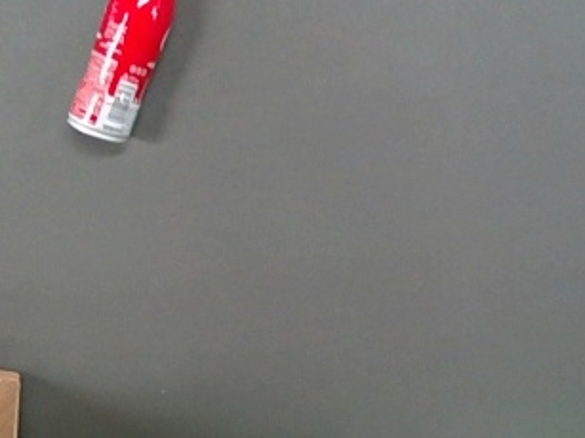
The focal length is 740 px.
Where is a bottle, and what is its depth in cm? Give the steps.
Location: (136, 19)
Edges: (103, 13), (166, 36)
Size in the image = √((166 − 103)² + (36 − 13)²) = 67 px
Real size ≈ 5.2 cm
Depth = focal length × real size ÷ size in the image = 740 × 5.2 ÷ 67 = 57.4 cm
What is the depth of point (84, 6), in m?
0.62
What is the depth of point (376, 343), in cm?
66.3
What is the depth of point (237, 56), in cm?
62.8
